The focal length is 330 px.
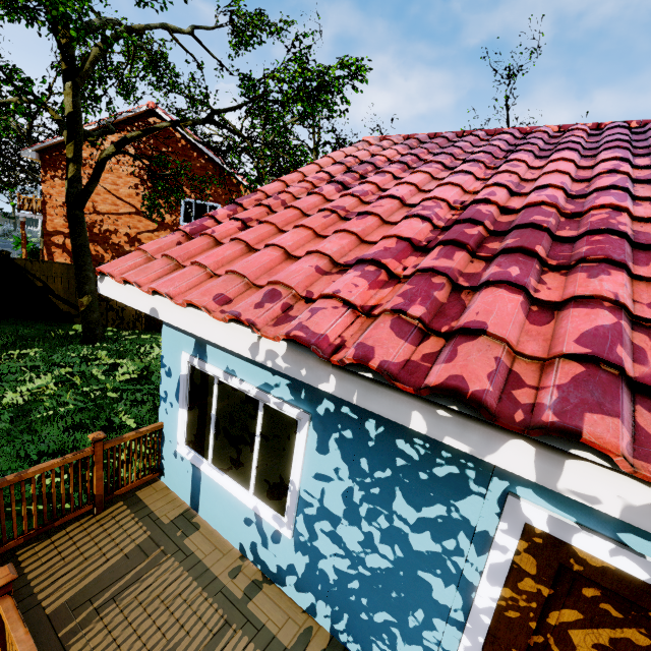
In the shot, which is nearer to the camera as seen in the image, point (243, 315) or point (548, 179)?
point (243, 315)

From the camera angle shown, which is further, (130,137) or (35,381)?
(130,137)

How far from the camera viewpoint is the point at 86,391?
8.67m

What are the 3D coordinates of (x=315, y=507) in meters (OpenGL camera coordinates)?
(-0.09, -1.73, -3.10)

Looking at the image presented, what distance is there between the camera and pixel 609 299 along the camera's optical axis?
1.90 metres

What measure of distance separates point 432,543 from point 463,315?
176 centimetres

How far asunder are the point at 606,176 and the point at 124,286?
5.13 metres

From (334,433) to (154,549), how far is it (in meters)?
2.71

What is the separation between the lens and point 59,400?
26.3 ft

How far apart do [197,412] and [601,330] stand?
400 cm

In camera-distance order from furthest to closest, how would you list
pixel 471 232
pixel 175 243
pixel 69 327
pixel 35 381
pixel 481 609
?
1. pixel 69 327
2. pixel 35 381
3. pixel 175 243
4. pixel 471 232
5. pixel 481 609

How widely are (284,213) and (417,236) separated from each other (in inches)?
70.1

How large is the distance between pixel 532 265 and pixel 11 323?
16.2 meters

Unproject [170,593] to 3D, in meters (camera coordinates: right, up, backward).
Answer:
(-1.57, -2.71, -3.29)

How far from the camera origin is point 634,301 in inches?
77.6

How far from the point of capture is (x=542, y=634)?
214 centimetres

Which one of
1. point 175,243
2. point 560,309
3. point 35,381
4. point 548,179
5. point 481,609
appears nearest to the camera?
point 560,309

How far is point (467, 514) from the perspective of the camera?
2.30 m

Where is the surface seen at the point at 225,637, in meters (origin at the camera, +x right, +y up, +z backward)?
(-0.93, -2.88, -3.01)

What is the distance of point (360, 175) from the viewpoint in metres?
4.99

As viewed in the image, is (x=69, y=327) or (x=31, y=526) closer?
(x=31, y=526)

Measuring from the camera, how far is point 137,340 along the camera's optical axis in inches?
456

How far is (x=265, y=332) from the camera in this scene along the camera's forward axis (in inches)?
91.8
